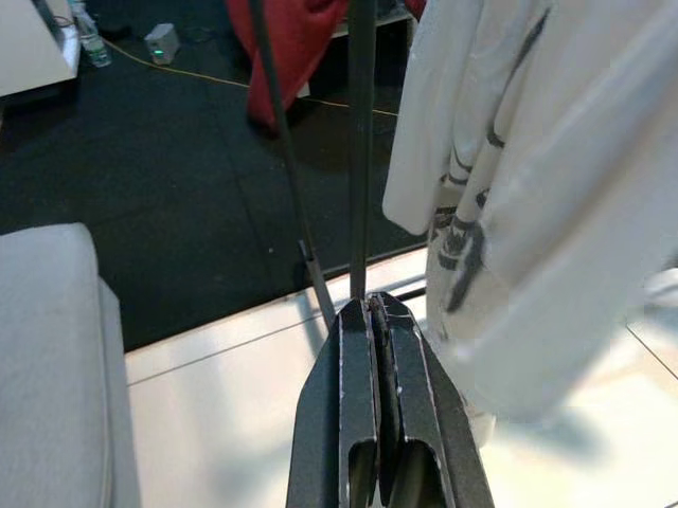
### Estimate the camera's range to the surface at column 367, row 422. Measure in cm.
6.8 cm

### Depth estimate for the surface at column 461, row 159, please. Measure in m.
0.370 m

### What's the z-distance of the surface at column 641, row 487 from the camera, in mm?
715 mm

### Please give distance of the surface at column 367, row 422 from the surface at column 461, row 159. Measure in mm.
336 mm

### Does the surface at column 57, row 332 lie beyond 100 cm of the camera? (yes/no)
no

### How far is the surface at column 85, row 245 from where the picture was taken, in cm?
74.4 cm

